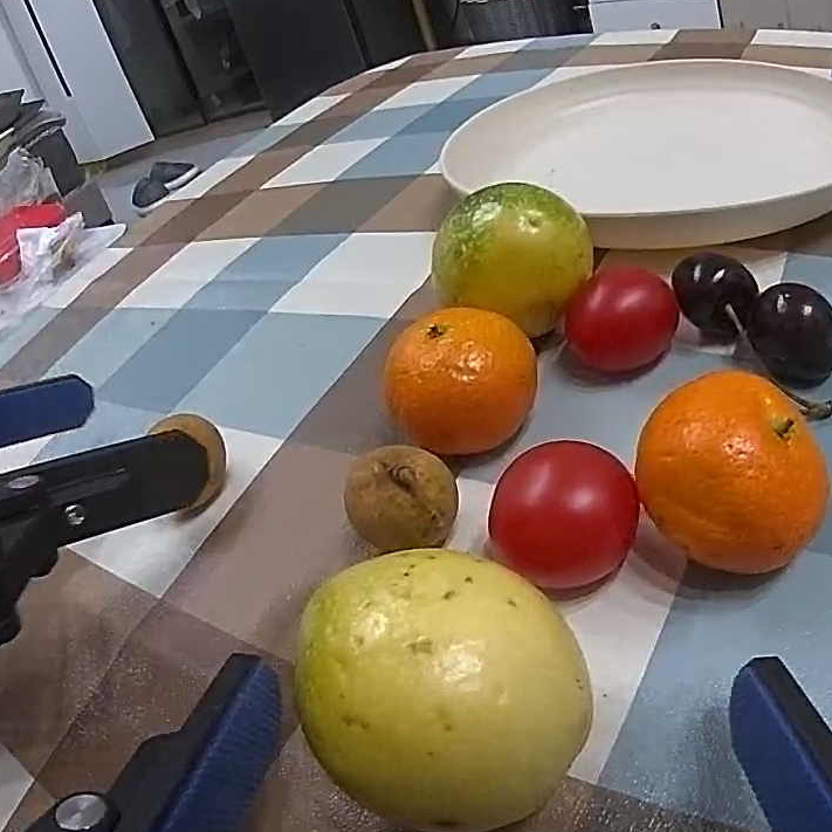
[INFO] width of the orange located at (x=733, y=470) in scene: 45 millimetres
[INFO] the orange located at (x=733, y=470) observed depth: 142 millimetres
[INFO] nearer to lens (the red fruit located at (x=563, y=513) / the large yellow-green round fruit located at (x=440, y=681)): the large yellow-green round fruit
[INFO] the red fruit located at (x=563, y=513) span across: 34 millimetres
